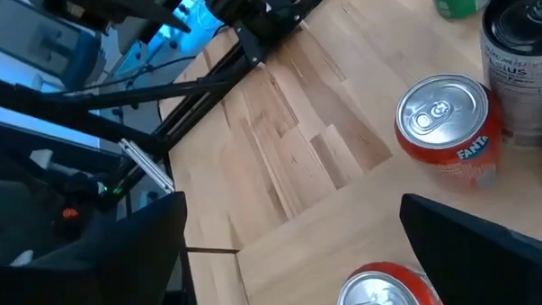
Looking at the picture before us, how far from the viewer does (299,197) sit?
43.1 cm

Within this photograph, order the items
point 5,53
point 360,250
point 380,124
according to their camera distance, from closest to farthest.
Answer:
point 360,250
point 380,124
point 5,53

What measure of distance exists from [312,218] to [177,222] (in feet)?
0.942

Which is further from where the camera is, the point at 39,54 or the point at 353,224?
the point at 39,54

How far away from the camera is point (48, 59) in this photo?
2483mm

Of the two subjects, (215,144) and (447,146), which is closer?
(447,146)

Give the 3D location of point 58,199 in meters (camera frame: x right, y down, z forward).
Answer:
(-0.496, 0.109, 0.679)

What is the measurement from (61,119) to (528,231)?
0.664 metres

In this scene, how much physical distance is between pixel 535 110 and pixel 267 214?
350mm

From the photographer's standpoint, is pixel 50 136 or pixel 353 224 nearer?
pixel 353 224

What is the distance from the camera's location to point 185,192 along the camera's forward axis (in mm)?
603

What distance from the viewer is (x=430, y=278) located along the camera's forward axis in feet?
0.293

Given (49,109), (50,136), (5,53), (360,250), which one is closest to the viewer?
(360,250)

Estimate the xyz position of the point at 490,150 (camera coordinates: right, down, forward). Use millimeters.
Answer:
(147, -1, 192)

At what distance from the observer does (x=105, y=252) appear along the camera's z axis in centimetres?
6.2

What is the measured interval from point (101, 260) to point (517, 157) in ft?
1.057

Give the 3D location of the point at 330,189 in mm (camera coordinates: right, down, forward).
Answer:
(83, 51, 405)

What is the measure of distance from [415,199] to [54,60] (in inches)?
125.33

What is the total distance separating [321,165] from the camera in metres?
0.425

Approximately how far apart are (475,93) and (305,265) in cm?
26.0

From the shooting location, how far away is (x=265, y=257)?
38.9cm

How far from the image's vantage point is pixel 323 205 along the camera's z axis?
1.185 ft

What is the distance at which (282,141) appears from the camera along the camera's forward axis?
481 millimetres
